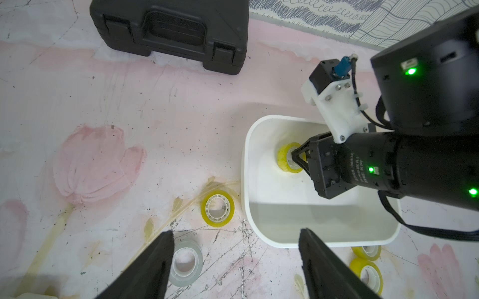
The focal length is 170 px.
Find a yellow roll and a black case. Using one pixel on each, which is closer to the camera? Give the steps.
Yellow roll: at (213, 221), depth ≈ 23.5 cm
Black case: at (193, 29), depth ≈ 27.8 cm
Compare the depths: 23.5 < 27.8
Answer: yellow roll
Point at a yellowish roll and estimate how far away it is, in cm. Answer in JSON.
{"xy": [363, 267], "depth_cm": 26.4}
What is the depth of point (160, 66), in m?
0.299
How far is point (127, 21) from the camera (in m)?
0.241
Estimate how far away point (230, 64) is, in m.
0.295
